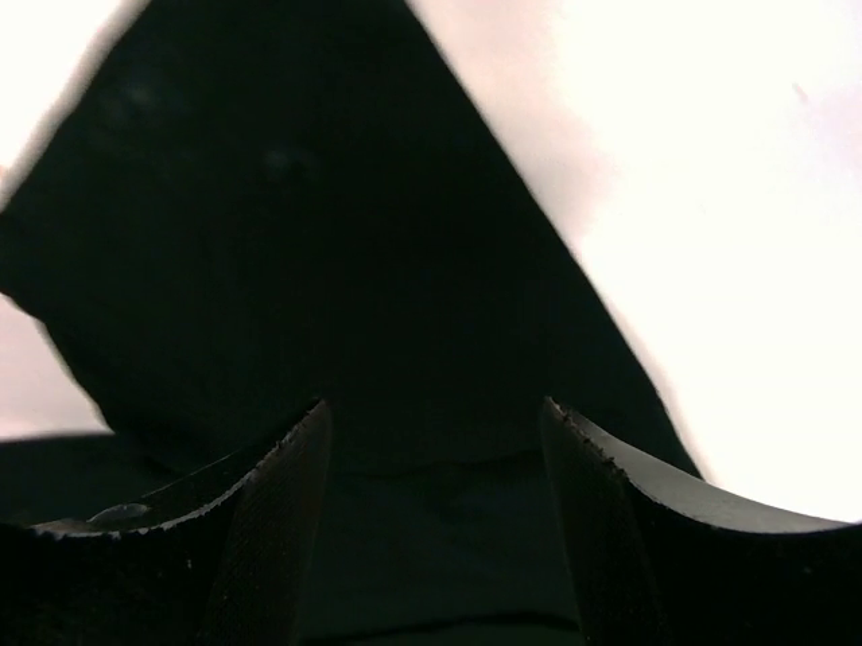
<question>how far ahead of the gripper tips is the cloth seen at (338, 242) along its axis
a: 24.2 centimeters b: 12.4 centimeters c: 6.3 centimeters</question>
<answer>c</answer>
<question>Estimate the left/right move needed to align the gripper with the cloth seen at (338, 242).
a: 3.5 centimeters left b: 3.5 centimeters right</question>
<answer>a</answer>
